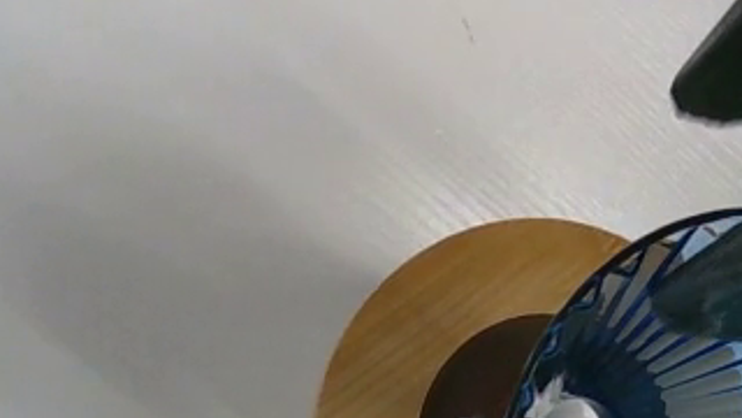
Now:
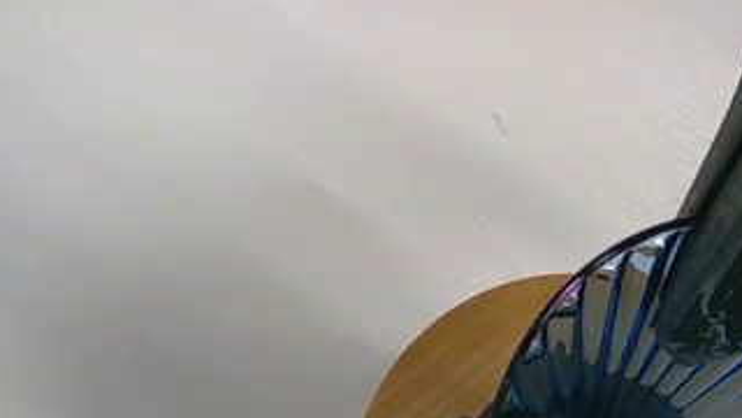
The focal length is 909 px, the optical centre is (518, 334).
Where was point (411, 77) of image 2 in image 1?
out of view
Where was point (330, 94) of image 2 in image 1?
out of view
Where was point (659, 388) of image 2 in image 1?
[640, 354]
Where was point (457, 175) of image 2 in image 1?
[428, 84]
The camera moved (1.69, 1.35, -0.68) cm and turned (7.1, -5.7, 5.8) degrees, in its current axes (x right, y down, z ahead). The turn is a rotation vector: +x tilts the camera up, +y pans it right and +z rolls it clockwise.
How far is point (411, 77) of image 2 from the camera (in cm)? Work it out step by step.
Match in image 1: out of view, so can't triangulate
Depth ~ 35.3 cm
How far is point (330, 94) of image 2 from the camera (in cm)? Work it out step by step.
Match in image 1: out of view, so can't triangulate
Depth ~ 34.4 cm
